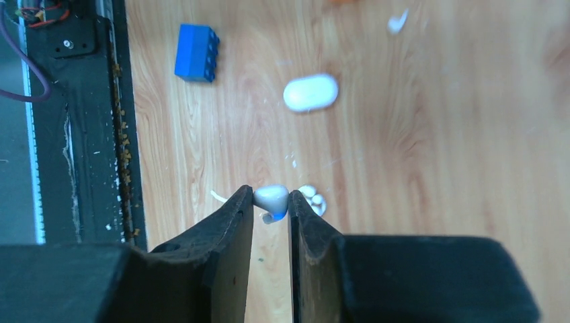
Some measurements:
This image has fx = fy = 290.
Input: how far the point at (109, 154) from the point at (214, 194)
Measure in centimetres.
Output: 16.2 centimetres
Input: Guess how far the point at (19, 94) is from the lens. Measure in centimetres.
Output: 41.1 centimetres
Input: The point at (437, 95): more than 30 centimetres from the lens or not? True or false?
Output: true
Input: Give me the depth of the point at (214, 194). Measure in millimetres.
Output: 385 millimetres
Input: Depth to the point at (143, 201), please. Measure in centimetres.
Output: 40.0 centimetres
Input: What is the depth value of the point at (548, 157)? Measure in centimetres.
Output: 34.5 centimetres
